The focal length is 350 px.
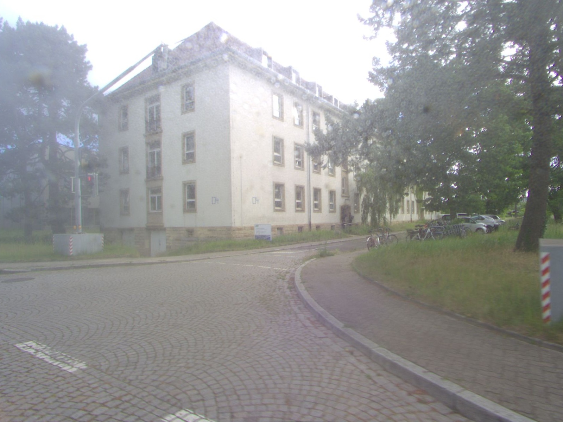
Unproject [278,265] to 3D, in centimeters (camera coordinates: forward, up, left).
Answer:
(1180, -180, 8)

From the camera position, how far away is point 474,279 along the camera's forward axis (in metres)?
6.01

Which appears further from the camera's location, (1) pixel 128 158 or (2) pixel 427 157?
(1) pixel 128 158

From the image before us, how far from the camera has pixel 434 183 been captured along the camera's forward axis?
945 inches

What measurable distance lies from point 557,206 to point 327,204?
82.8 ft

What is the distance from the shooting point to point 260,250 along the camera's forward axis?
17.7 meters

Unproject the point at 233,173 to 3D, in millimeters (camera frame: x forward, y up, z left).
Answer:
(23174, 2403, 3125)

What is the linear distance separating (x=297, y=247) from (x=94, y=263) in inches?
411

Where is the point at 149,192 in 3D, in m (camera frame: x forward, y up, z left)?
(28.55, 1.44, 10.67)

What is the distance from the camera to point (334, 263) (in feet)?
37.2

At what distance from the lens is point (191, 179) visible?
25448mm

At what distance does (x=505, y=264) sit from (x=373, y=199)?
35.0 metres

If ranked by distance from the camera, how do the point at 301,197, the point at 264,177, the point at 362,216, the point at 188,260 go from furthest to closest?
the point at 362,216, the point at 301,197, the point at 264,177, the point at 188,260

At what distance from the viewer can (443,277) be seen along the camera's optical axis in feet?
22.0

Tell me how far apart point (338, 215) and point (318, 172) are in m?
5.55

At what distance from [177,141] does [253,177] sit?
6.55 meters

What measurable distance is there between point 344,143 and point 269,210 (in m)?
15.7

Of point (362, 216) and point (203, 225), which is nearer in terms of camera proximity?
point (203, 225)

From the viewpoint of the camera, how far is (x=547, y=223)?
35.0ft

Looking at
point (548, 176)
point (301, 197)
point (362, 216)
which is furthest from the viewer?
point (362, 216)

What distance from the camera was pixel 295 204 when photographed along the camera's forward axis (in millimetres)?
28918

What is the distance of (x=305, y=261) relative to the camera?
42.8ft

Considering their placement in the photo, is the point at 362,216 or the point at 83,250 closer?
the point at 83,250
